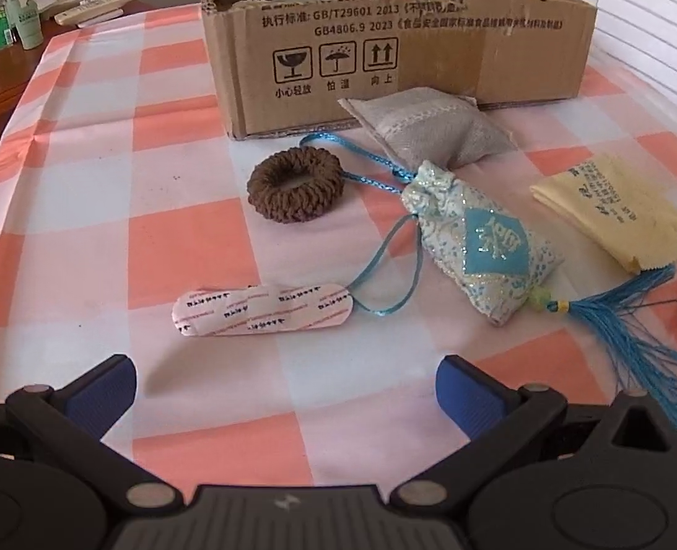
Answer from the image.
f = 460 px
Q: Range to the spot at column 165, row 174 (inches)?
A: 8.9 inches
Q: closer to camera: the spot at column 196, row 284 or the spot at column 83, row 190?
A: The spot at column 196, row 284
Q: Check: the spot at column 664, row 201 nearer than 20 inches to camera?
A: Yes
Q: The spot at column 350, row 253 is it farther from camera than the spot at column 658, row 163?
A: No
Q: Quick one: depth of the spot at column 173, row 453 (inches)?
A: 5.3 inches
